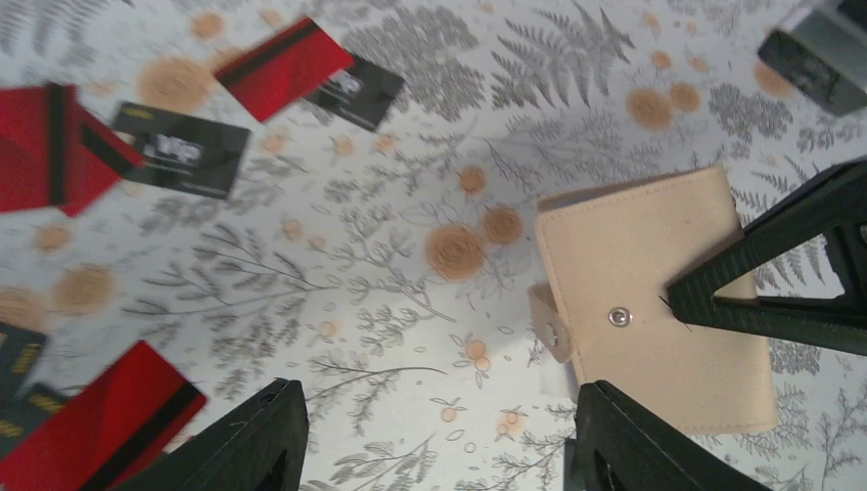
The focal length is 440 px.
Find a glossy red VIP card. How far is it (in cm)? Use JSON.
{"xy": [272, 76], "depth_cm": 31.3}
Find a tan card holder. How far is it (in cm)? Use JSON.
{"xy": [624, 234], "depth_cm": 18.2}
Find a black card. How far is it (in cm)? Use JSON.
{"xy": [190, 147], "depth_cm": 28.6}
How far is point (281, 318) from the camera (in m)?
0.265
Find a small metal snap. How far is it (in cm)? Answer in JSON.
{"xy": [619, 316], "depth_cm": 18.6}
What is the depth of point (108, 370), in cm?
23.9
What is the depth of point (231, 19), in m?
0.321
